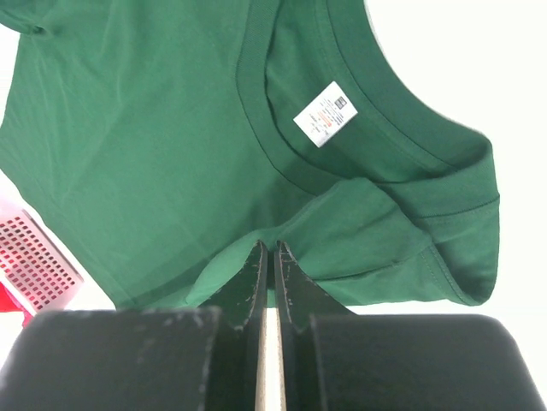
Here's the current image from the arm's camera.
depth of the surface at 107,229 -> 489 mm
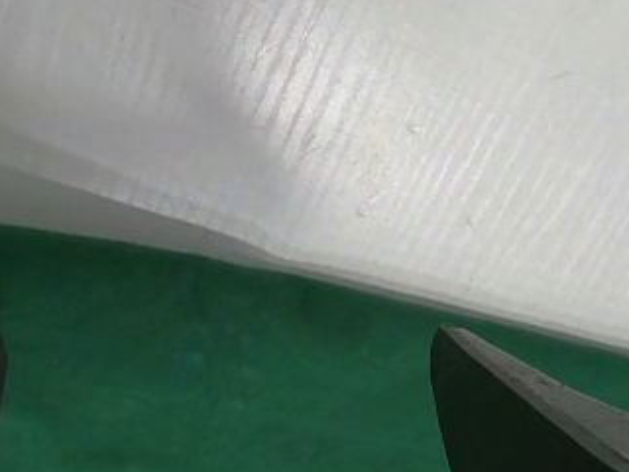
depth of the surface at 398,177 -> 187 mm
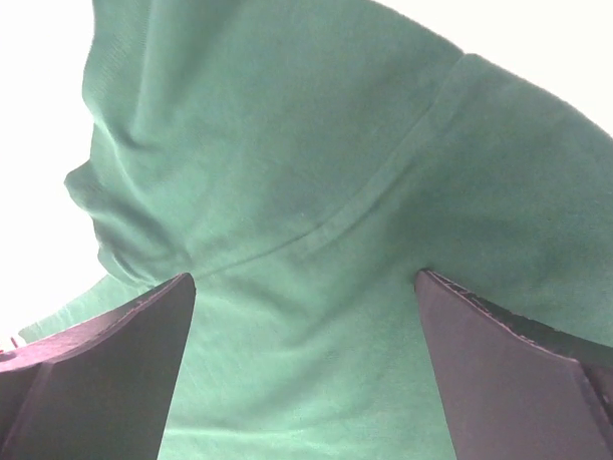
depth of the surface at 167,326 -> 120 mm
